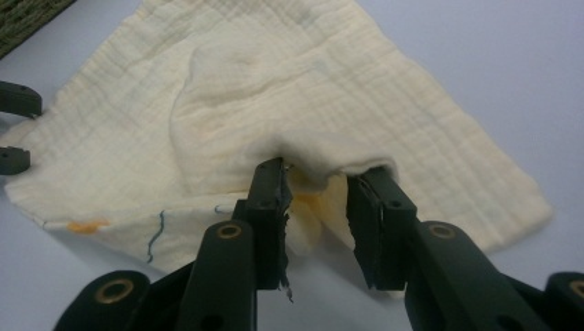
Measured point to point, the surface at x=464, y=255 and the surface at x=442, y=53 are 175 millimetres apart.
The depth of the surface at x=537, y=217 is 140 millimetres.
The camera's distance to the surface at x=457, y=61 is greater than its distance to the surface at x=457, y=156 by 29 millimetres.
The surface at x=87, y=128 is at a depth of 219 millimetres.
The image puts the surface at x=464, y=255 at a depth of 61 millimetres.
